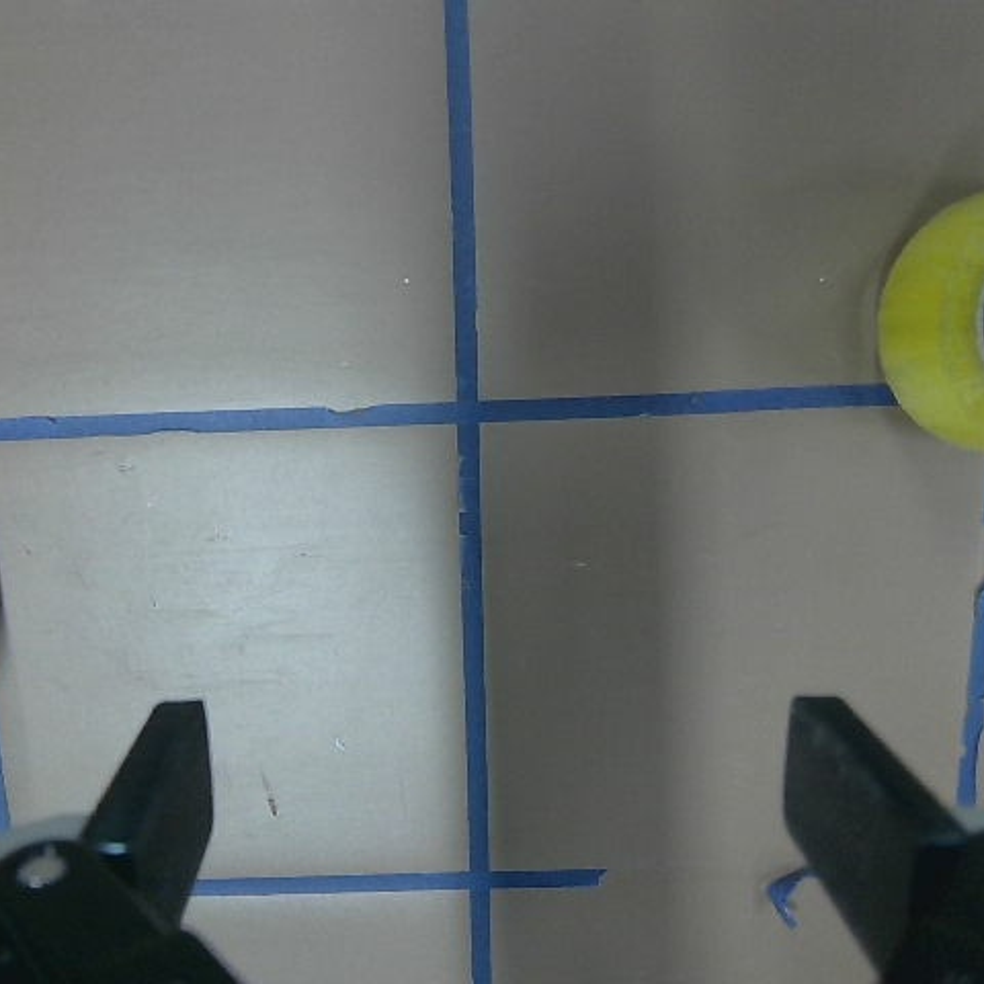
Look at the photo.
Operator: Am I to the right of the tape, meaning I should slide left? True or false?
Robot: false
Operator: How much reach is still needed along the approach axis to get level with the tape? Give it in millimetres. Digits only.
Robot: 218
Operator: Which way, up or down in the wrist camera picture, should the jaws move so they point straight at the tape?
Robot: up
